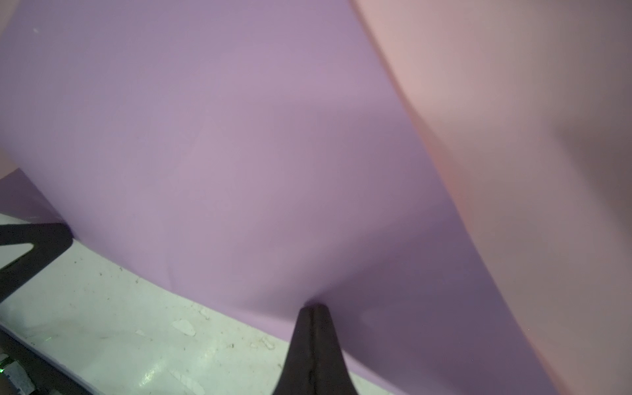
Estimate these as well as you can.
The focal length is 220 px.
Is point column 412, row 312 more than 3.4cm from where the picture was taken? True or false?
true

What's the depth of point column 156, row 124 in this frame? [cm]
7.8cm

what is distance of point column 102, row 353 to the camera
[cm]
17.6cm

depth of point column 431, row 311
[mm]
77mm

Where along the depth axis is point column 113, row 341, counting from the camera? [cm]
16.5cm

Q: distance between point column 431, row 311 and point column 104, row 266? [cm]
18.6cm

